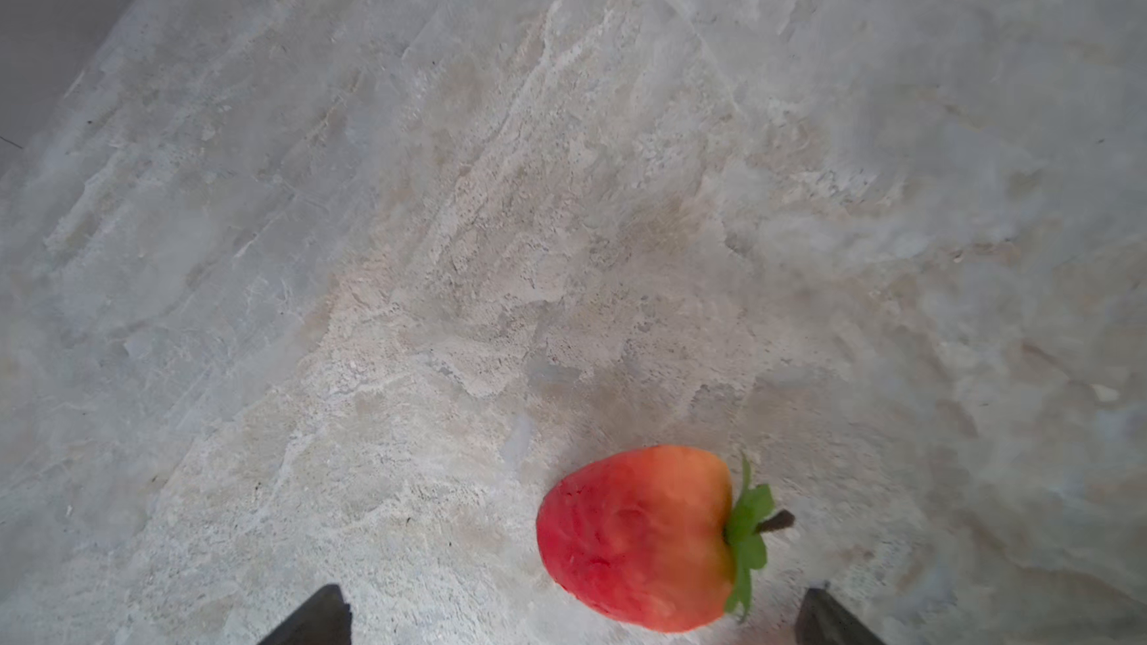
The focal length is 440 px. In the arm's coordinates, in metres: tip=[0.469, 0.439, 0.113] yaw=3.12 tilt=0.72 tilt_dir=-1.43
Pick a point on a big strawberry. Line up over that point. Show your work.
Big strawberry: pixel (650, 546)
Spot straight below the gripper: (608, 555)
Gap right in the picture ≈ 0.013 m
Gap up in the picture ≈ 0.003 m
Picture right, in the arm's axes = (cos(yaw), sin(yaw)) = (cos(3.12), sin(3.12)) = (-1.000, 0.022)
Picture up, in the arm's axes = (-sin(yaw), cos(yaw)) = (-0.022, -1.000)
Move = gap right × picture right + gap up × picture up = 0.013 × (-1.000, 0.022) + 0.003 × (-0.022, -1.000) = (-0.013, -0.003) m
Target = tip + move = (0.469, 0.439) + (-0.013, -0.003) = (0.456, 0.436) m
Distance to move = √((-0.013)² + (-0.003)²) = 0.013 m
Lined up to begin with (within 0.02 m)? 0.013 < 0.02, so yes
